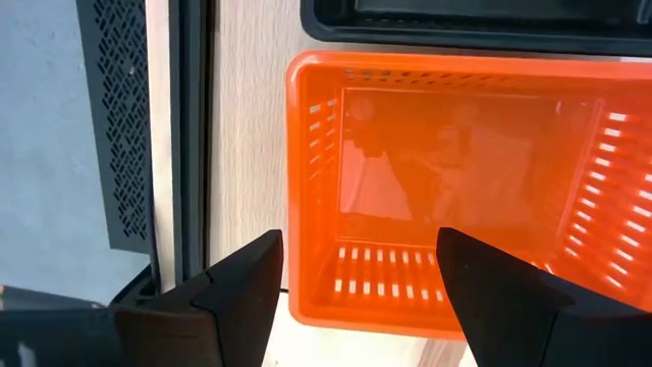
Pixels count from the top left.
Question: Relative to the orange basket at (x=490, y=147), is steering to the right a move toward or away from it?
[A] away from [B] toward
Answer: B

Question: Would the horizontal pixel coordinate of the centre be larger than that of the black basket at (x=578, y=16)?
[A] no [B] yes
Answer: A

